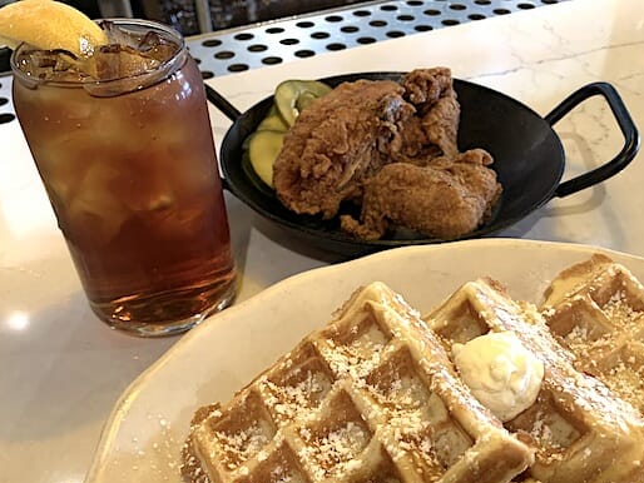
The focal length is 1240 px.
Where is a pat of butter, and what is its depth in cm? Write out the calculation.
Location: (500, 372)
Endpoints: (465, 343), (533, 402)
Apparent size = √((533 - 465)² + (402 - 343)²) = 90 px
Actual size ≈ 3.4 cm
Depth = focal length × actual size / apparent size = 1240 × 3.4 / 90 = 46.8 cm
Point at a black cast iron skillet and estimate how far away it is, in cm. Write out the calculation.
Location: (477, 129)
Endpoints: (226, 182), (635, 140)
Apparent size = √((635 - 226)² + (182 - 140)²) = 411 px
Actual size ≈ 21.6 cm
Depth = focal length × actual size / apparent size = 1240 × 21.6 / 411 = 65.2 cm
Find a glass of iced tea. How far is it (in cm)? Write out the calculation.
Location: (132, 174)
Endpoints: (99, 24), (179, 329)
Apparent size = √((179 - 99)² + (329 - 24)²) = 315 px
Actual size ≈ 13.8 cm
Depth = focal length × actual size / apparent size = 1240 × 13.8 / 315 = 54.3 cm
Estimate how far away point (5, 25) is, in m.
0.497
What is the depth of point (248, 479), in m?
0.470
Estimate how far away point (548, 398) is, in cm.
46.8
